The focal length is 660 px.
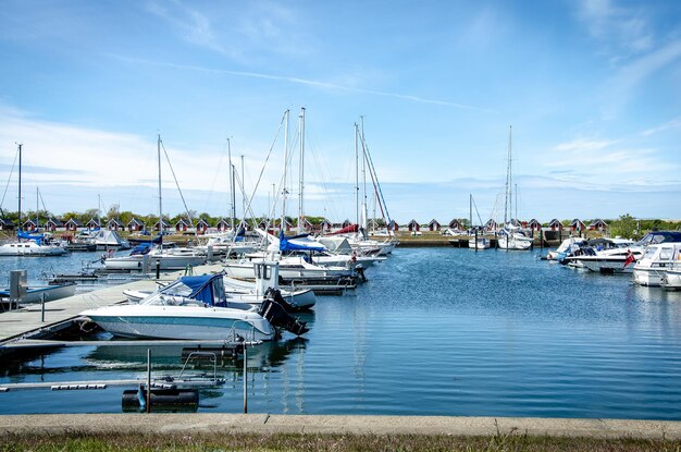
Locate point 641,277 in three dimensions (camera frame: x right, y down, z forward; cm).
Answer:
(2000, 340, 4391)

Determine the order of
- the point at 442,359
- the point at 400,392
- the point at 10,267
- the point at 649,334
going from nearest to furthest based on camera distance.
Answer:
the point at 400,392 < the point at 442,359 < the point at 649,334 < the point at 10,267

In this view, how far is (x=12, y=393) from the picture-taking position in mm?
15203

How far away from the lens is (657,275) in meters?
42.7

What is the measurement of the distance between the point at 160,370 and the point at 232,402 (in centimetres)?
464

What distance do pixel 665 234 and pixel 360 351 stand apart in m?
46.9

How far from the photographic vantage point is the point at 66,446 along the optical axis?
8406mm

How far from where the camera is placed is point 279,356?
67.7ft

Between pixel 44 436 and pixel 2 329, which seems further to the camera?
pixel 2 329

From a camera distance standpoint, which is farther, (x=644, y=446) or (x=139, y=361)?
(x=139, y=361)

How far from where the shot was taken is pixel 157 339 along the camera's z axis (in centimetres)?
2125

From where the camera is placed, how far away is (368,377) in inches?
687

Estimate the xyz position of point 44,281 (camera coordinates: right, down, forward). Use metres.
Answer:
(-21.59, 4.04, 48.09)

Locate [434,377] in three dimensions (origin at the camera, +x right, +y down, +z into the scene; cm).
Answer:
(247, 396, 1731)

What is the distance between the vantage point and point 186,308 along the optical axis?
69.9 feet

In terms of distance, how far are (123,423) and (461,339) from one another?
16.2 metres

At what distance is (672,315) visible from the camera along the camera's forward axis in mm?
30391

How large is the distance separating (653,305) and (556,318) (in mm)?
7927

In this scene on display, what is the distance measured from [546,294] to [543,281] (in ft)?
32.6

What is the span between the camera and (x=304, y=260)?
45.2 metres

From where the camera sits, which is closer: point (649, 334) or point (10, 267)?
point (649, 334)

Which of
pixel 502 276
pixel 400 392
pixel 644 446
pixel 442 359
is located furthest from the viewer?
pixel 502 276

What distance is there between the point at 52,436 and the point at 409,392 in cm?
884
